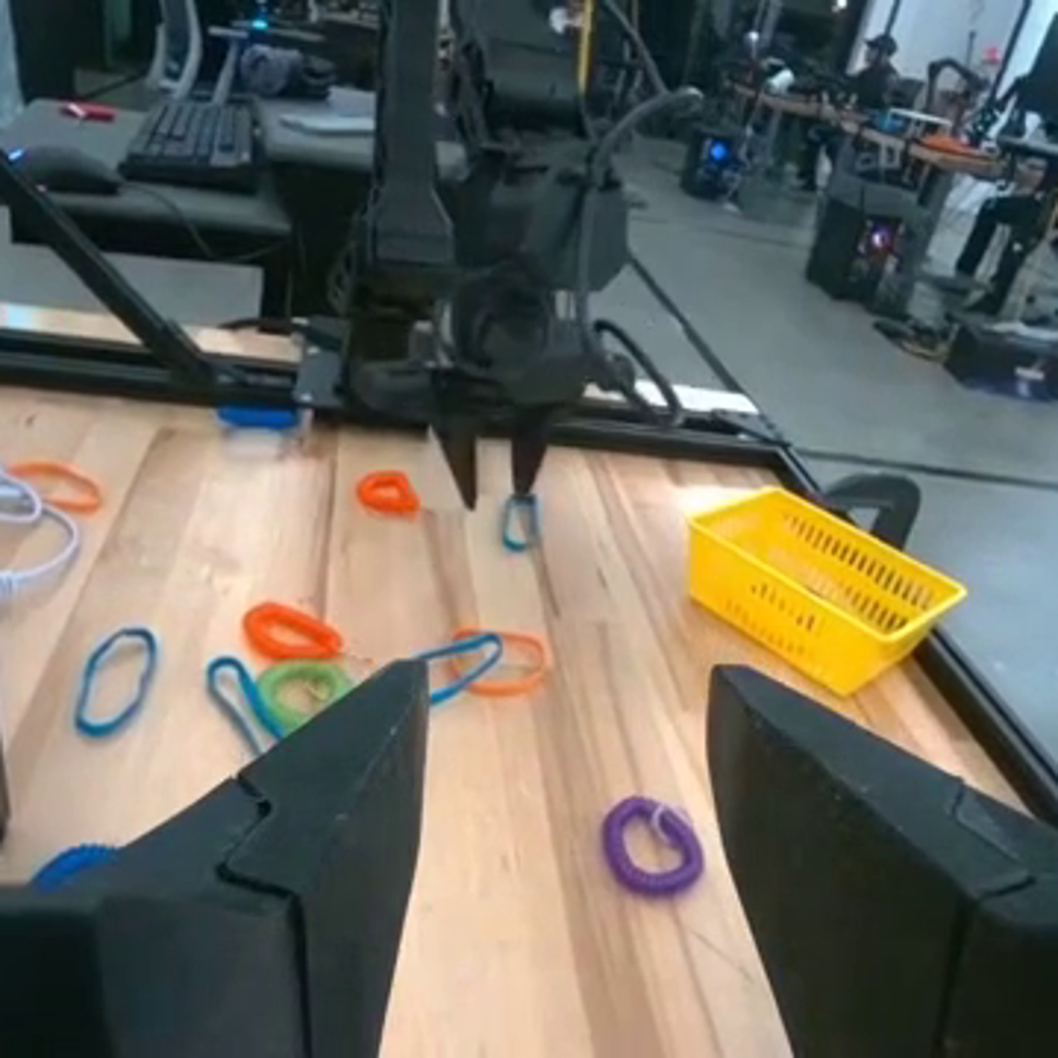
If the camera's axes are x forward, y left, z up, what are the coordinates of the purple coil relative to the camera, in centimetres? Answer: (42.6, -8.1, -15.5)
